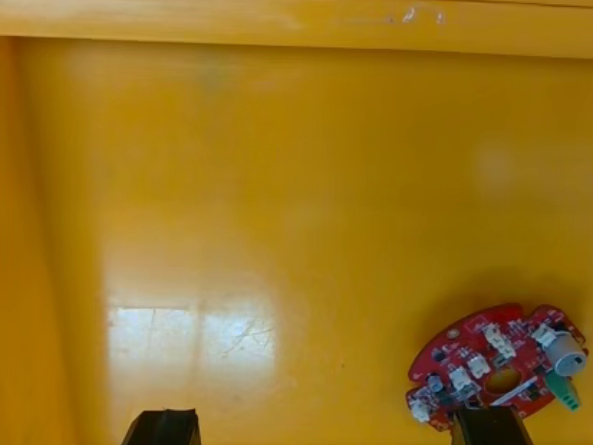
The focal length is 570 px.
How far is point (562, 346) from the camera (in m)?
0.27
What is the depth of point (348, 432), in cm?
30.6
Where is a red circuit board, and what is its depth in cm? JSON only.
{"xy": [496, 366], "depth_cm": 27.7}
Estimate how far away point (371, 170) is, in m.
0.25
